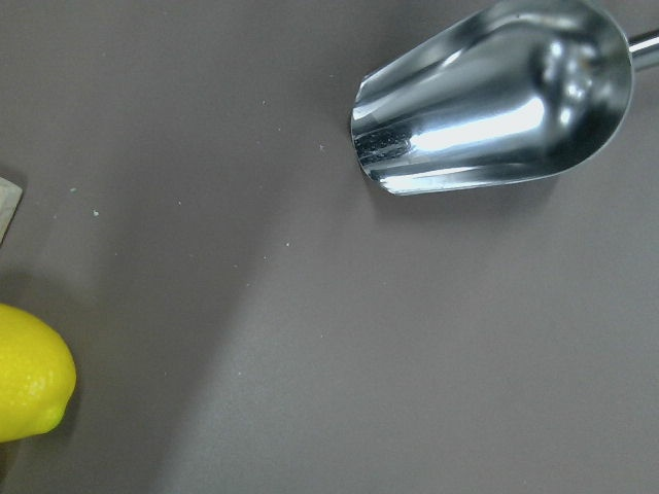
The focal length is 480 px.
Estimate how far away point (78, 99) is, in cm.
28.7
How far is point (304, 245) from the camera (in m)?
0.294
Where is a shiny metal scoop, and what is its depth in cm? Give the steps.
Position in the image: (516, 93)
Opposite edges: (353, 111), (634, 75)
Size in pixels = √((634 − 353)² + (111 − 75)²) = 283 px
Actual size ≈ 14.6 cm
Depth = focal length × actual size / size in pixels = 480 × 14.6 / 283 = 24.8 cm
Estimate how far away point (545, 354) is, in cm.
30.0
